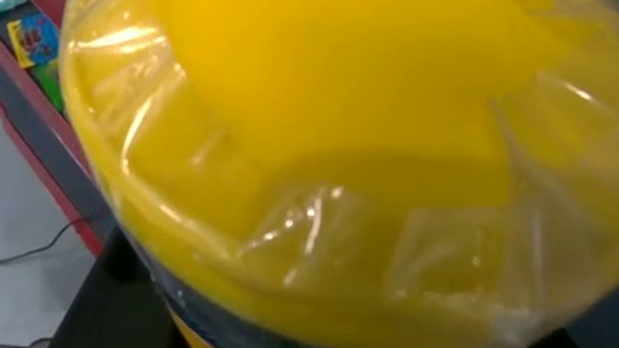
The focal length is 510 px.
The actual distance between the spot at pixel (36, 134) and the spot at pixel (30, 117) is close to 63 mm.
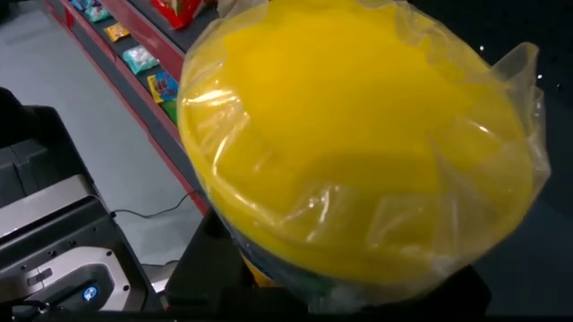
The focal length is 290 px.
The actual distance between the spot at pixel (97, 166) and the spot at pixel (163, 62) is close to 1211 mm.
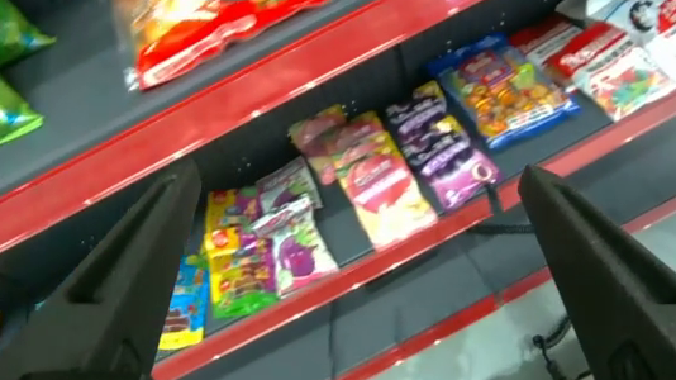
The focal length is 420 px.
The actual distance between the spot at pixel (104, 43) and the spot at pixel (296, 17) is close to 225 mm.
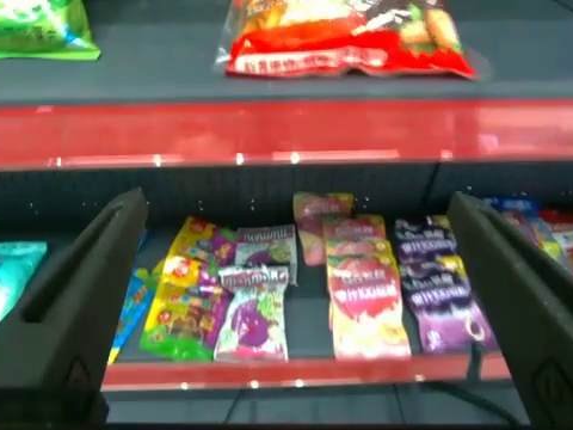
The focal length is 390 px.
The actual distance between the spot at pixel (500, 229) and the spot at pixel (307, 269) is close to 567 mm.
